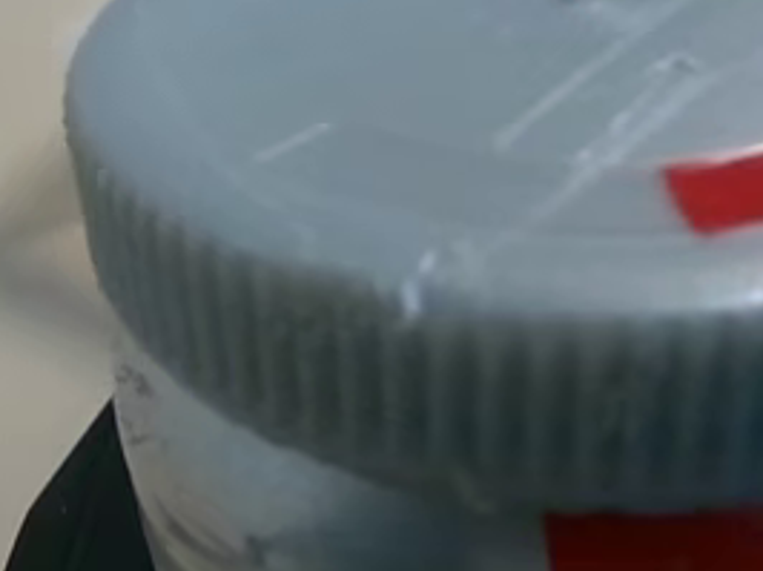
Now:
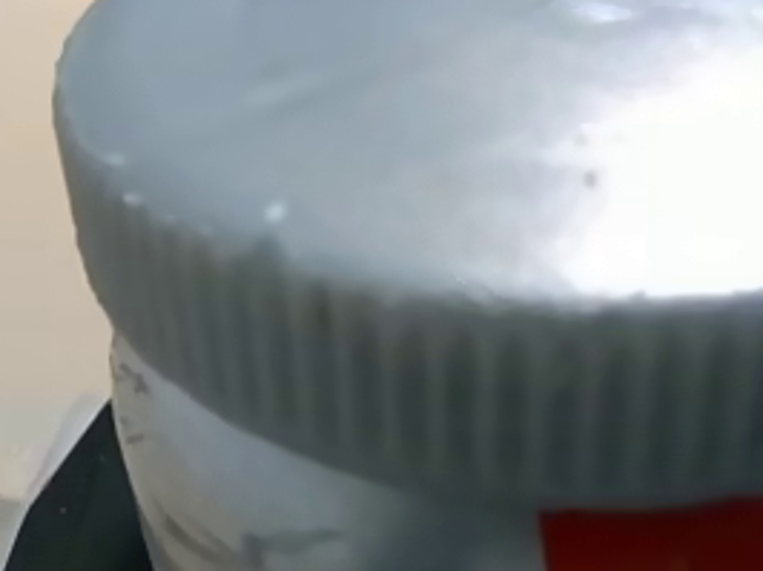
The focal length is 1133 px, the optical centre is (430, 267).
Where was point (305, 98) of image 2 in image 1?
moved
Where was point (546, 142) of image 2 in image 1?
moved
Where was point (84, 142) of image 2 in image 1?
on the gripper
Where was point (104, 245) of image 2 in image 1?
on the gripper
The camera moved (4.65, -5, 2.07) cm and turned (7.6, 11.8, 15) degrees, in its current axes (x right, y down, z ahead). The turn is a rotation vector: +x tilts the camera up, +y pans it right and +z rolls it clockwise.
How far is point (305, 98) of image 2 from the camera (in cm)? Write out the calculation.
Match in image 1: it moved, so can't triangulate
Depth by eye ≈ 6.1 cm
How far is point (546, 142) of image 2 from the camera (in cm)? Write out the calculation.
Match in image 1: it moved, so can't triangulate
Depth by eye ≈ 5.7 cm
